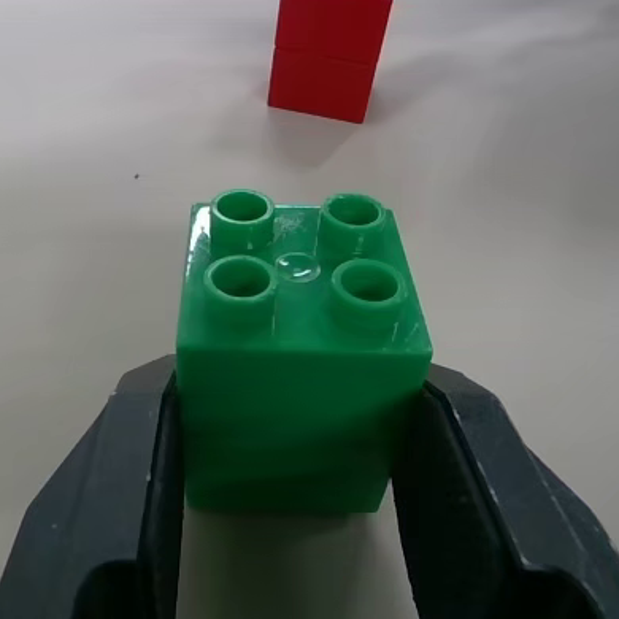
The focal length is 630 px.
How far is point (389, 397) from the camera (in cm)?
8.1
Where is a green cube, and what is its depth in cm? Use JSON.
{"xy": [307, 346], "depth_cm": 7.7}
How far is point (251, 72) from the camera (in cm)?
22.0
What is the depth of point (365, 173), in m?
0.181
